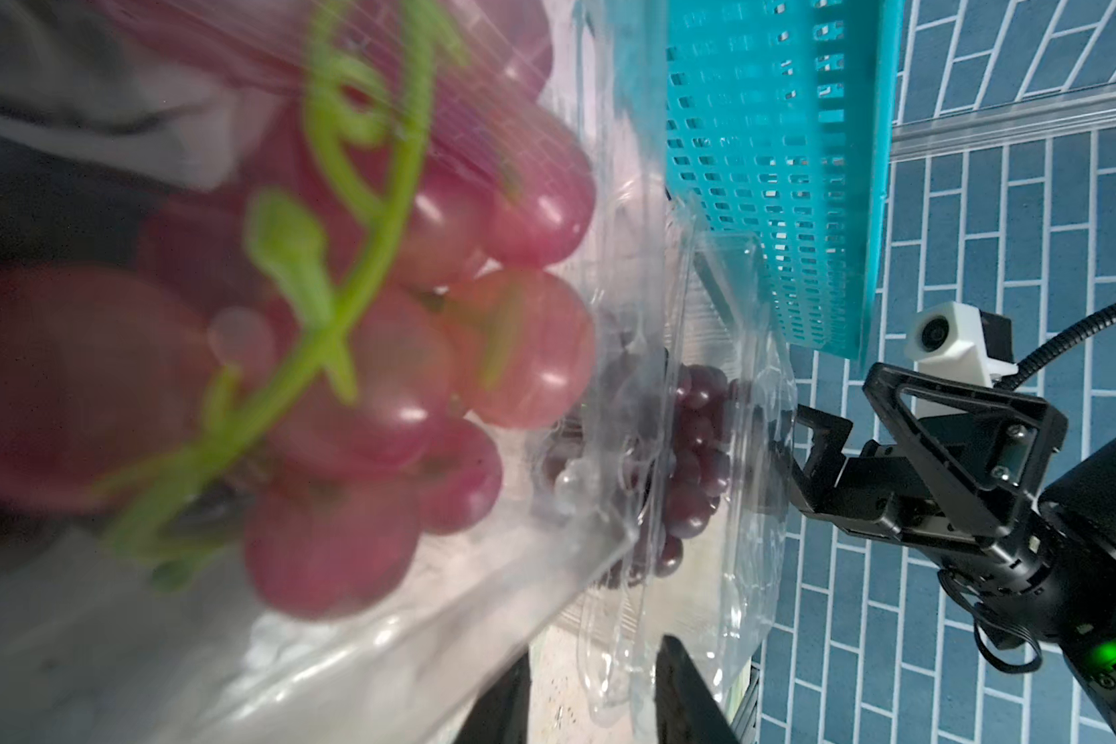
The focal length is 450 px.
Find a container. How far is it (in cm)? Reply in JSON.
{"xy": [784, 35], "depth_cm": 15.0}
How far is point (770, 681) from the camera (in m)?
0.655
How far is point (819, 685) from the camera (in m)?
0.625
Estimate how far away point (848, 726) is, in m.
0.601
